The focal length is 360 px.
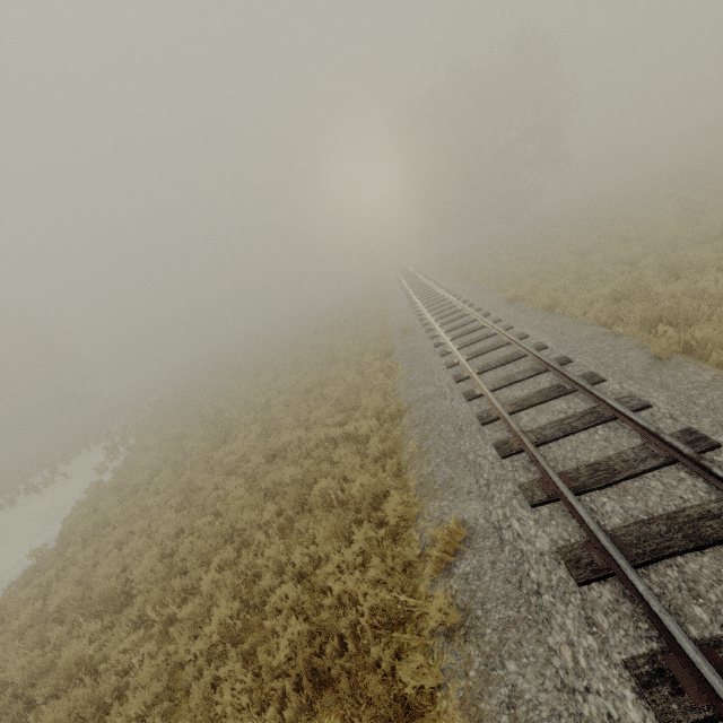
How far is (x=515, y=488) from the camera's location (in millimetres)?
5500

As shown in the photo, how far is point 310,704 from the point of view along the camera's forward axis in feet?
14.9

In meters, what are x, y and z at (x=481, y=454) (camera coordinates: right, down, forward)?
(2.20, 1.71, 6.62)

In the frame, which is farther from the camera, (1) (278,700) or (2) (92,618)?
(2) (92,618)

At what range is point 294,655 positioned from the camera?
197 inches

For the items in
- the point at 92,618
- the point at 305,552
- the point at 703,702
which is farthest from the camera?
the point at 92,618

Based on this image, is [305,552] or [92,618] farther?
[92,618]

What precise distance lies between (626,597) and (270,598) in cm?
524

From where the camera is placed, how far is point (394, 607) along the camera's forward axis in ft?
16.4

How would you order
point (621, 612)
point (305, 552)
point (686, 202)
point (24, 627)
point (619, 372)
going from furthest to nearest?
point (686, 202), point (24, 627), point (619, 372), point (305, 552), point (621, 612)

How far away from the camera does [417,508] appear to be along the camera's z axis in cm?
639

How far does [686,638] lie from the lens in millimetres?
2957

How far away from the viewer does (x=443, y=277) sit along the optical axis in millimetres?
28844

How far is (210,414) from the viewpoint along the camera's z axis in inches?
765

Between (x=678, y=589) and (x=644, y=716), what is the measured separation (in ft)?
3.99

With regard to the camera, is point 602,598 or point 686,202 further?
point 686,202

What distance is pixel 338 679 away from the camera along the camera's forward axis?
465cm

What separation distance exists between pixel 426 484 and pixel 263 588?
346 cm

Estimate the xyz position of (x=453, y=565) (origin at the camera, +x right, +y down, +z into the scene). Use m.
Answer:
(1.27, 2.80, 4.97)
